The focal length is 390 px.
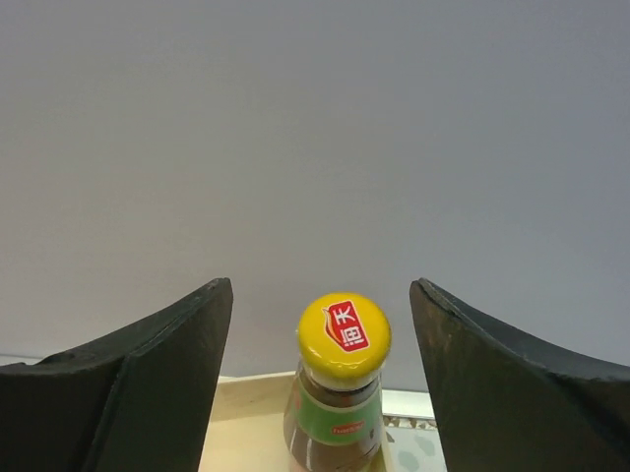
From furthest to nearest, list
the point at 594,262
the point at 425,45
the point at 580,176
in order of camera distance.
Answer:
the point at 594,262, the point at 580,176, the point at 425,45

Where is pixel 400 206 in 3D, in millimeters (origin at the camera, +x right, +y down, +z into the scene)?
(44, -21, 221)

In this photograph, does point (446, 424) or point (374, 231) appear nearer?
point (446, 424)

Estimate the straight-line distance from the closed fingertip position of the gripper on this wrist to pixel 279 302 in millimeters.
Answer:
130

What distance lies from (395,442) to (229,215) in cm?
20.4

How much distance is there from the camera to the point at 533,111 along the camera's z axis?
7.34 inches

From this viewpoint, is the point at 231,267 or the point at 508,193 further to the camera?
the point at 231,267

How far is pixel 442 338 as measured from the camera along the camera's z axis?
0.371 ft

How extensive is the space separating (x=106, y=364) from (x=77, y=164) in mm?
186

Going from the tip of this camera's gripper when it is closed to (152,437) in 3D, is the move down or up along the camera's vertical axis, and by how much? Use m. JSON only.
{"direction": "down", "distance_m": 0.025}

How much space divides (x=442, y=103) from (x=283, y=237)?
0.12 meters

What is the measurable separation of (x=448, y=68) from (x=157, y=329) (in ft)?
0.54

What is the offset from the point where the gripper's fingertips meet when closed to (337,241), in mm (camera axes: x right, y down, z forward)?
(10, -18, 89)

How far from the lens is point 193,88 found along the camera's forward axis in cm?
18.5

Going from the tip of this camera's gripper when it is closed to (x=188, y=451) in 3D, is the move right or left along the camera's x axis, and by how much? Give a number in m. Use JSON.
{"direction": "left", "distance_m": 0.036}

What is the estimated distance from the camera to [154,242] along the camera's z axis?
0.25 metres

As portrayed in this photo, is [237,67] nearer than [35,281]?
Yes

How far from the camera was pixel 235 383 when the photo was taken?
24.6 centimetres

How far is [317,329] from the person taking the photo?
0.431 feet

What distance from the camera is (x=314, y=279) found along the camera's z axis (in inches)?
10.18

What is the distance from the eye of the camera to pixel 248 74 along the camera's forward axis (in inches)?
7.09

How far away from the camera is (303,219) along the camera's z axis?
229 mm

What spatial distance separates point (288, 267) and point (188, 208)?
7.2 centimetres

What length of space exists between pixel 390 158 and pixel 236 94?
0.274ft

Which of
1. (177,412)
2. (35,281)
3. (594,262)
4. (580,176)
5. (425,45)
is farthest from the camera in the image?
(35,281)

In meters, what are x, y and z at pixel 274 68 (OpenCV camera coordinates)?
(-0.022, -0.080, 0.178)

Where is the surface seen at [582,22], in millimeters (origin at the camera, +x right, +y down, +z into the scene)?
(112, -95, 165)
